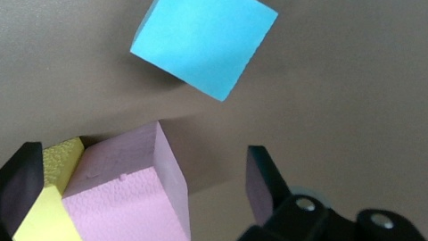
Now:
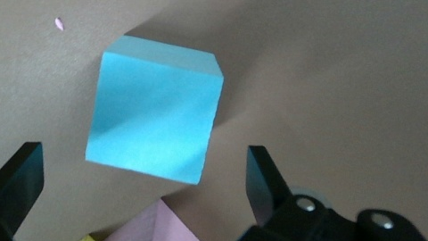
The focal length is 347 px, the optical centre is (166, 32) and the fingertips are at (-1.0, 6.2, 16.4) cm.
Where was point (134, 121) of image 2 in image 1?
[187, 30]
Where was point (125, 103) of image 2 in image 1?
[184, 11]
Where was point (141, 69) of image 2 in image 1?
out of view
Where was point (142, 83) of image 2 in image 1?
out of view
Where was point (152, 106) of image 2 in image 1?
[208, 21]
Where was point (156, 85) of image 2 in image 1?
[219, 2]
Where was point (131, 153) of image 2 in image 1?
[174, 57]
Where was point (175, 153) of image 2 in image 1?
[213, 69]
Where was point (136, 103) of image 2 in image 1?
[195, 13]
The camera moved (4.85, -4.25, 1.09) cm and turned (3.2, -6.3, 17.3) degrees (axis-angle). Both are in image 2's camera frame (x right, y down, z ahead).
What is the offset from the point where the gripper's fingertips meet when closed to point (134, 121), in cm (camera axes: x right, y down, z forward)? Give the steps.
Same point in image 1: (187, 30)
Lens distortion: small
With the camera's turn undone = (187, 30) rotated by (-3.2, 6.3, -17.3) degrees = (227, 37)
Disparity in x = 227 - 134 = 93 px
Pixels from centre = 227 - 166 = 61 px
Depth = (focal length * move right - pixels from centre * move ahead) / disparity = (347 * 4.85 - 61 * 1.09) / 93 = (1682.95 - 66.49) / 93 = 1616.46 / 93 = 17.4 cm
Right of the camera = (x - centre x) * depth / focal length = (134 - 166) * 17.4 / 347 = -1.6 cm
Down from the camera = (y - centre y) * depth / focal length = (121 - 32) * 17.4 / 347 = 4.5 cm
From the fingertips = (right, down, depth) - fingertips = (-1.6, 4.5, 17.4) - (-1.0, 6.2, 16.4) = (-0.6, -1.7, 1.0) cm
Between the fingers? maybe
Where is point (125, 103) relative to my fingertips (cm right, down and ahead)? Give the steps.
Same point in image 1: (184, 11)
Lens distortion: small
With the camera's turn undone = (184, 11) rotated by (-3.2, 6.3, -17.3) degrees = (218, 20)
Disparity in x = 218 - 125 = 93 px
Pixels from centre = 218 - 166 = 52 px
Depth = (focal length * move right - pixels from centre * move ahead) / disparity = (347 * 4.85 - 52 * 1.09) / 93 = (1682.95 - 56.68) / 93 = 1626.27 / 93 = 17.5 cm
Right of the camera = (x - centre x) * depth / focal length = (125 - 166) * 17.5 / 347 = -2.1 cm
Down from the camera = (y - centre y) * depth / focal length = (103 - 32) * 17.5 / 347 = 3.6 cm
From the fingertips = (right, down, depth) - fingertips = (-2.1, 3.6, 17.5) - (-1.0, 6.2, 16.4) = (-1.1, -2.6, 1.1) cm
Between the fingers? no
